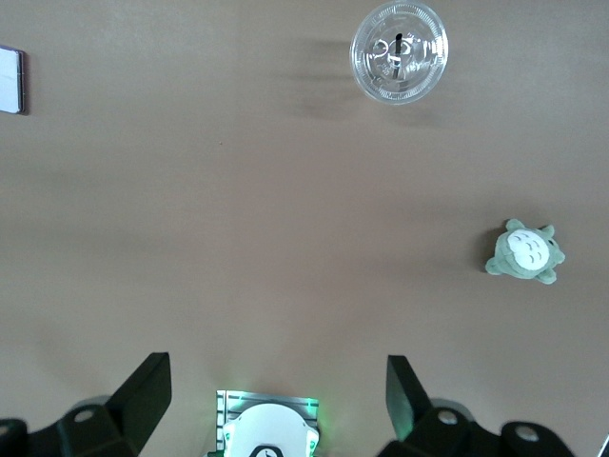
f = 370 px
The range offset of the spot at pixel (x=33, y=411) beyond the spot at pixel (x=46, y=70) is 21.4 centimeters.
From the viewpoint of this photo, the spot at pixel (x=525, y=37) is 49.6 centimeters away.
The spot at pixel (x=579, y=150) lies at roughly 54.4 centimeters from the camera.
